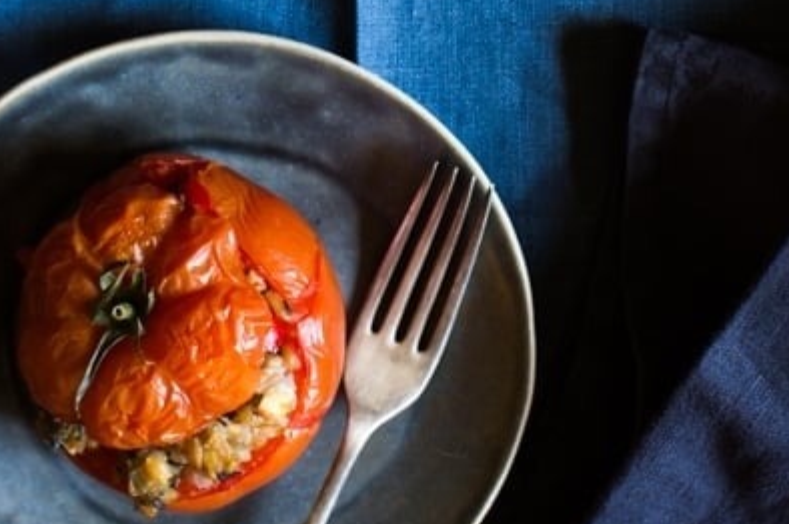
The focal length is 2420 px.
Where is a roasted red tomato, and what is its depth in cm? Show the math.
Location: (181, 333)
Endpoints: (161, 153), (201, 509)
Size in pixels = √((201 - 161)² + (509 - 153)²) = 358 px
True size ≈ 9.7 cm
Depth = focal length × true size / size in pixels = 2420 × 9.7 / 358 = 65.6 cm
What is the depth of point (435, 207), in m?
0.707
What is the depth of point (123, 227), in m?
0.655
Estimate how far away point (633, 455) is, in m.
0.703
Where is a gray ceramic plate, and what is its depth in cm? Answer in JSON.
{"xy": [73, 513], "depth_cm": 71.0}
